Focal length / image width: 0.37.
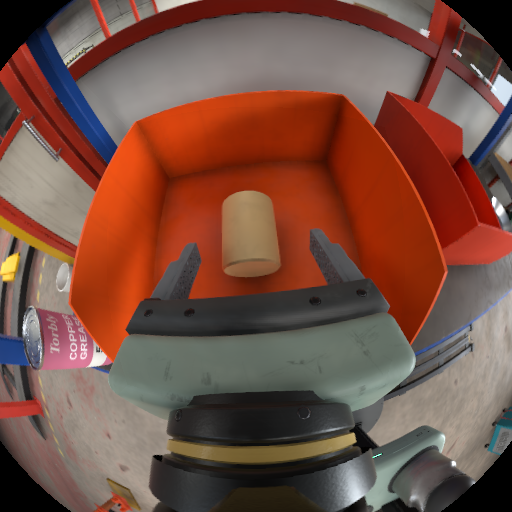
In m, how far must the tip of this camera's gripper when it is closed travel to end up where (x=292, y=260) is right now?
0.08

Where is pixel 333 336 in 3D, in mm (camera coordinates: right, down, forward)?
(25, 26, 54)

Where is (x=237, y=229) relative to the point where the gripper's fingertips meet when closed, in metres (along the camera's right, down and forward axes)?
(-0.016, -0.016, 0.015)

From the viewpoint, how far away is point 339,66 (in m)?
0.26

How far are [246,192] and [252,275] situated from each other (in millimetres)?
91

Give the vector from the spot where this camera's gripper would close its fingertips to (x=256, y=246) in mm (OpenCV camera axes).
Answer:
(2, 1, 7)

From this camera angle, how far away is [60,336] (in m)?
0.11

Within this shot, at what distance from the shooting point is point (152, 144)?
0.22 meters

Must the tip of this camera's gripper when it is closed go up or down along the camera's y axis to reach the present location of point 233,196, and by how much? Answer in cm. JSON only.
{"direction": "up", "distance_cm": 5.4}

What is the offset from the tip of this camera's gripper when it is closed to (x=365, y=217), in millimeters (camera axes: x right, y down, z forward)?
(129, -35, 29)

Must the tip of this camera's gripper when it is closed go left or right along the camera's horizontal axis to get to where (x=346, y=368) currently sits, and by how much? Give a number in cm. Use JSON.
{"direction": "right", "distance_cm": 2.8}

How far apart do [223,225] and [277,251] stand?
63 millimetres

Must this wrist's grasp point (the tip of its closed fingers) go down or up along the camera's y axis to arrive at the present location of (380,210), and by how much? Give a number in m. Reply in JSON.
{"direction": "up", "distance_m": 0.037}

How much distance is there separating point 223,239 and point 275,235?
0.05 meters

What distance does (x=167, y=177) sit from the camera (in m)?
0.28

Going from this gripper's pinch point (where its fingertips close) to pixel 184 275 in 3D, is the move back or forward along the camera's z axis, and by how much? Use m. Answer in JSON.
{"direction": "back", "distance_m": 0.038}

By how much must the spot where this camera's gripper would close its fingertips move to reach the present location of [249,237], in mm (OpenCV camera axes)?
(-4, -8, 10)

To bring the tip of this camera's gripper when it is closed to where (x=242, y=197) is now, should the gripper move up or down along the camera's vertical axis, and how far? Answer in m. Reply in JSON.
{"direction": "up", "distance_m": 0.051}

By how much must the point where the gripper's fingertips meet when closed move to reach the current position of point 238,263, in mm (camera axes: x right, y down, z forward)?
(-14, 16, 6)

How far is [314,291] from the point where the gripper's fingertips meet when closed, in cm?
9.6
